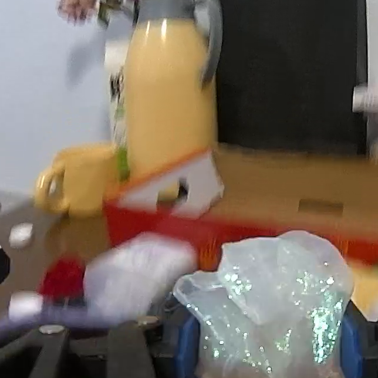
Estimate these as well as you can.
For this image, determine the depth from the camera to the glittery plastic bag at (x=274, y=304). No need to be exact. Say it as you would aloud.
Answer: Twelve centimetres.
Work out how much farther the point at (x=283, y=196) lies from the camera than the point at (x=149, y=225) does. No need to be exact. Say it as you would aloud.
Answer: Seventeen centimetres.
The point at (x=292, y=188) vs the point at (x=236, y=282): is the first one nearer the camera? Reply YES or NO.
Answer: NO.
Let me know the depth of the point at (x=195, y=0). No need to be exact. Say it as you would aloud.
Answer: Fifty-seven centimetres.
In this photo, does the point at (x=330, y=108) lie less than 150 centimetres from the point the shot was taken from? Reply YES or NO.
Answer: YES.
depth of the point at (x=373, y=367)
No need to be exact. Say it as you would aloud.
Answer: Nine centimetres.
